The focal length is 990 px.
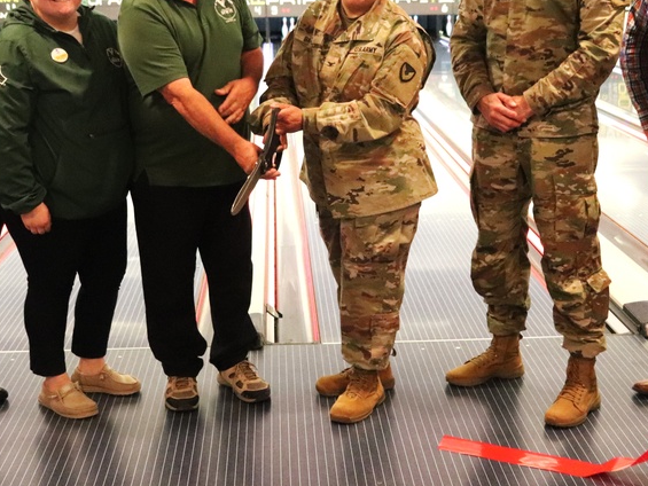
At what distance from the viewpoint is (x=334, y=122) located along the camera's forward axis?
8.92 ft

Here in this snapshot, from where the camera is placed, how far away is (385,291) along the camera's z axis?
292 centimetres

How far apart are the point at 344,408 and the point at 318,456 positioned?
239 mm

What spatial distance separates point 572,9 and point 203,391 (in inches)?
65.1

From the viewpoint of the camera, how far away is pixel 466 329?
3.75m

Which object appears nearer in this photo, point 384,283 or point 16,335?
point 384,283

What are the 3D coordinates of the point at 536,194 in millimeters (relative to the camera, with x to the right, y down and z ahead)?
(618, -142, 2864)

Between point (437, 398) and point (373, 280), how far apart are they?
50 cm

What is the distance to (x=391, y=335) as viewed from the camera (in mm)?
2989

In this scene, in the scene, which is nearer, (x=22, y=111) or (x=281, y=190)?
(x=22, y=111)

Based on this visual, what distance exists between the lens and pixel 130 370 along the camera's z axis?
3419 mm

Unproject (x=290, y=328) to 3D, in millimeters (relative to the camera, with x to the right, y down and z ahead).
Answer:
(-127, 326, 3808)

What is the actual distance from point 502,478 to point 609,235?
274 cm

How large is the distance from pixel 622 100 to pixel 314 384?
7.45m

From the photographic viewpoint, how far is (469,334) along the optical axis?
3.70 m

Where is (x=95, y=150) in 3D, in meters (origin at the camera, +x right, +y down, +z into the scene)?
(-0.66, -0.27, 2.86)

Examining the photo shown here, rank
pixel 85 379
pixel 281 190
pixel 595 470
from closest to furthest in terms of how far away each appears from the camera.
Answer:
pixel 595 470, pixel 85 379, pixel 281 190

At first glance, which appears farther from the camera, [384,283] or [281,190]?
[281,190]

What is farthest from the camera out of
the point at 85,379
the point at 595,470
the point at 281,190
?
the point at 281,190

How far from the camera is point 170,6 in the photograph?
2769mm

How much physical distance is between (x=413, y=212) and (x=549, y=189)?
0.40 m

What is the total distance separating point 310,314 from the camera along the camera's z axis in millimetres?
3951

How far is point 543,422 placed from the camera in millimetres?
2956
